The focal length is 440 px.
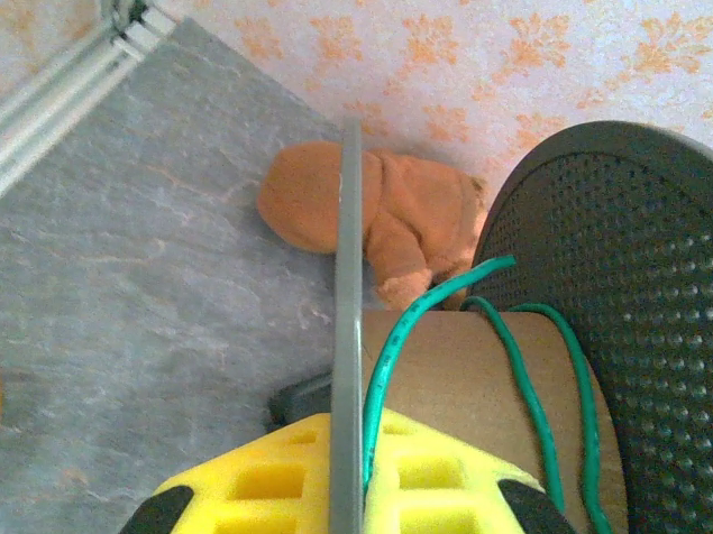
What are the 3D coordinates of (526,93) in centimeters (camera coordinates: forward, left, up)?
(41.2, -15.8, 16.2)

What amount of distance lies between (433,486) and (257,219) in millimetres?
406

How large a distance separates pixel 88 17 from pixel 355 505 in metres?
0.58

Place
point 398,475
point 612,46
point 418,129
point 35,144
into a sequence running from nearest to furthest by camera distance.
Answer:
1. point 398,475
2. point 612,46
3. point 35,144
4. point 418,129

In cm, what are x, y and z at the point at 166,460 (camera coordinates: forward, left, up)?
(35.7, 15.5, -15.9)

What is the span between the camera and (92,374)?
35.0cm

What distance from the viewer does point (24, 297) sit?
13.54 inches

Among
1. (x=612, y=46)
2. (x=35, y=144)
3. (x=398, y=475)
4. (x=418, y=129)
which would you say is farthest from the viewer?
(x=418, y=129)

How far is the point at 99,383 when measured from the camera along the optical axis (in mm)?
351

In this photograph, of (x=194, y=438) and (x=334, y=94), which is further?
(x=334, y=94)

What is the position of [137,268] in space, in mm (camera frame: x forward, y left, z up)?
(387, 194, -1)

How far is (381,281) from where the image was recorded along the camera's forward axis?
1.316 ft

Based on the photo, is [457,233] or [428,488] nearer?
[428,488]

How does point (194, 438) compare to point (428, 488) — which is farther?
point (194, 438)

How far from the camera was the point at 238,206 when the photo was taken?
0.45m

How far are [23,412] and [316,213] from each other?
0.27 meters

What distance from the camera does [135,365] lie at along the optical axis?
36.6cm

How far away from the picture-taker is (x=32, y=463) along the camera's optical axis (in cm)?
31.8

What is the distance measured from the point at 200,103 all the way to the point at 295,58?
11.3cm

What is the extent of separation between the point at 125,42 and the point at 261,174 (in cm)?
20.0

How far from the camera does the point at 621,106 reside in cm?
38.7

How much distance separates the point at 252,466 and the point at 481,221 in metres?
0.41

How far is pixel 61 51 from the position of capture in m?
0.45
